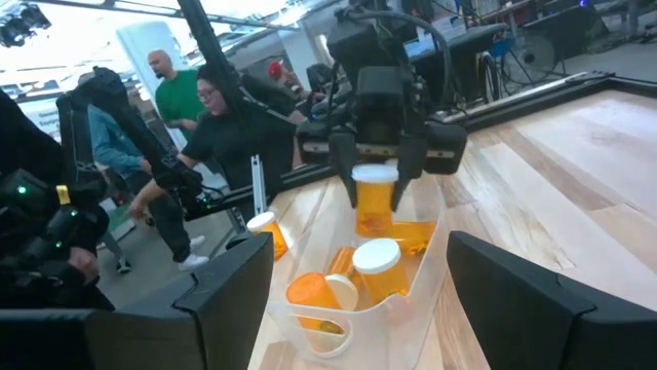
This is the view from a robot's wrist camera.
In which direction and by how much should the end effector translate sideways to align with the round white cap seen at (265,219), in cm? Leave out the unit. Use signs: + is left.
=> 11.1
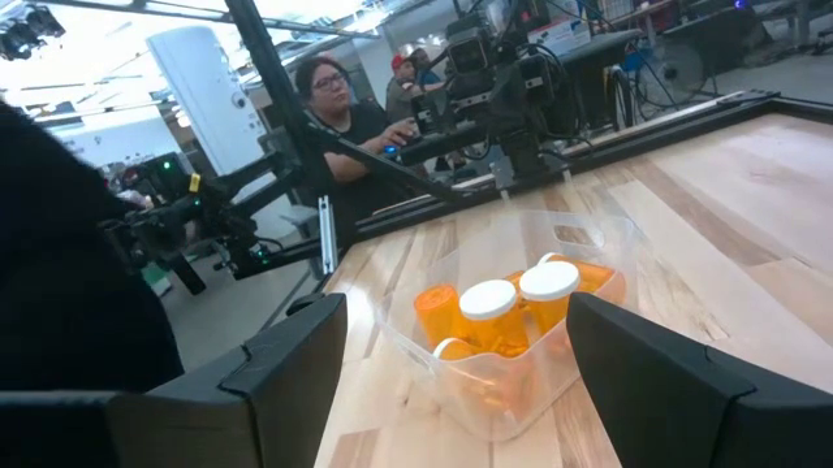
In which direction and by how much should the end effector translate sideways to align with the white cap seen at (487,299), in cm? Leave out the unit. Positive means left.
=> -4.0
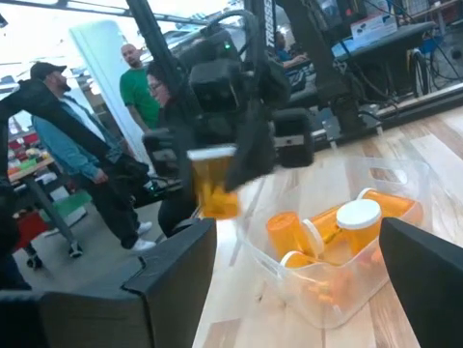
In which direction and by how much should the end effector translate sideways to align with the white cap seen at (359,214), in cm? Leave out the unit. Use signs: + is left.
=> -7.7
